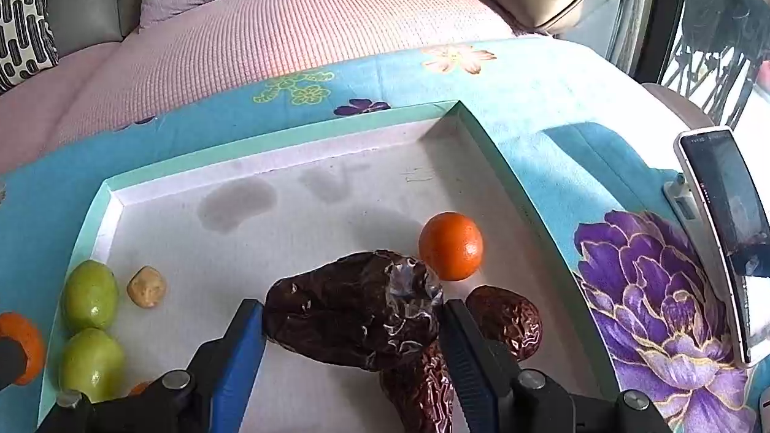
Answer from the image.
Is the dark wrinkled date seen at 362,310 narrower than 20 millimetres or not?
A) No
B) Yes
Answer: A
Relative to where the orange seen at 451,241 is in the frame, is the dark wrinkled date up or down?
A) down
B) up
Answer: A
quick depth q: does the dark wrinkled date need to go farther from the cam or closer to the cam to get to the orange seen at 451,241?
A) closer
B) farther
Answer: B
